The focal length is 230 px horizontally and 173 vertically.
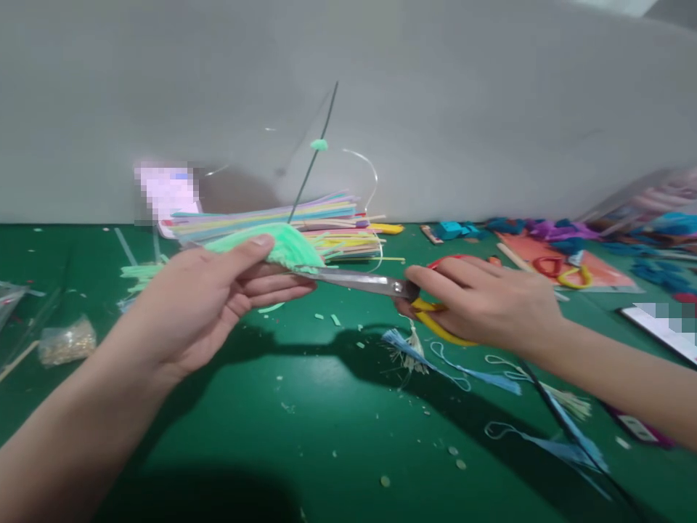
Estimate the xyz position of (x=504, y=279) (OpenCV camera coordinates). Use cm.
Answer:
(10.8, 1.8, 18.3)

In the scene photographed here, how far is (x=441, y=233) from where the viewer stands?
1.870ft

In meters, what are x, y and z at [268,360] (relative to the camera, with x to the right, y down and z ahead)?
(-0.098, 0.159, 0.267)

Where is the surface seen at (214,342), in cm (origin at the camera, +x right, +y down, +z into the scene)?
(-8.5, 6.9, 13.4)

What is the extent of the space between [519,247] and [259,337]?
62.3cm

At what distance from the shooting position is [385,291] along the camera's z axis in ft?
0.631

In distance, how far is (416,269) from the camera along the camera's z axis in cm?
19.8

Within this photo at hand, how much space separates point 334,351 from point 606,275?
646mm

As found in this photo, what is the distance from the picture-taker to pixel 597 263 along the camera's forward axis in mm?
614

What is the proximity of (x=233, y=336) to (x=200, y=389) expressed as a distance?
0.075 meters

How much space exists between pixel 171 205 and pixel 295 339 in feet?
1.124

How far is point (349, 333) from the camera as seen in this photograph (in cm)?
32.3

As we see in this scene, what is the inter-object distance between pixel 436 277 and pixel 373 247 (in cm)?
23.9

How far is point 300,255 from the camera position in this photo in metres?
0.170

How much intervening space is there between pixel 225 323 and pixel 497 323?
188 mm

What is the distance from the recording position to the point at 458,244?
57.2 centimetres

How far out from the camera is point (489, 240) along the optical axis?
0.612 m

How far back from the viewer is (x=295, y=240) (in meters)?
0.172
